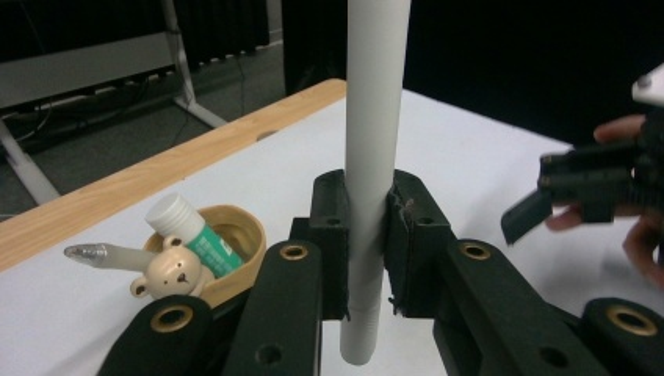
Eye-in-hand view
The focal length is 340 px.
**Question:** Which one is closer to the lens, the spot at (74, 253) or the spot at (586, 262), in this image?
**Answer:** the spot at (74, 253)

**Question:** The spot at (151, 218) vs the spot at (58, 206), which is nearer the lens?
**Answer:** the spot at (151, 218)

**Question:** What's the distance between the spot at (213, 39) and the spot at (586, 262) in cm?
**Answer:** around 235.0 cm

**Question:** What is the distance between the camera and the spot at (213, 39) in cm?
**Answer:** around 218.1 cm

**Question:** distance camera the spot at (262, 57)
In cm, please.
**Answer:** around 243.9 cm

